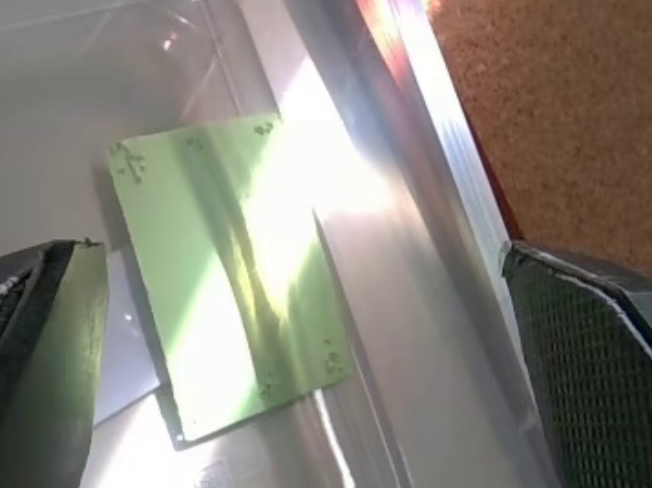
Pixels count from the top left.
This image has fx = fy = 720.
Query: What is the true 3D distance from the green note at (x=227, y=282) to the spot at pixel (x=523, y=192)?
Result: 99 mm
Query: Which would the camera see as farther away: the green note at (x=227, y=282) or the spot at pixel (x=537, y=196)?
Result: the spot at pixel (x=537, y=196)
Query: If you measured straight from the spot at pixel (x=176, y=350) to the spot at pixel (x=481, y=106) with a ruler, what would you get?
Result: 119 mm
Query: Between the spot at pixel (x=170, y=28) and the spot at pixel (x=645, y=112), which is at greater depth?
Result: the spot at pixel (x=645, y=112)
Query: What is the Euclidean distance between the spot at pixel (x=537, y=196) and the spot at pixel (x=472, y=70)?
Result: 44 mm
Query: From where this photo was taken, how far away is the spot at pixel (x=481, y=106)?
Result: 226 mm
Query: From this vantage point, how far off is the spot at pixel (x=472, y=70)?
Result: 226 mm
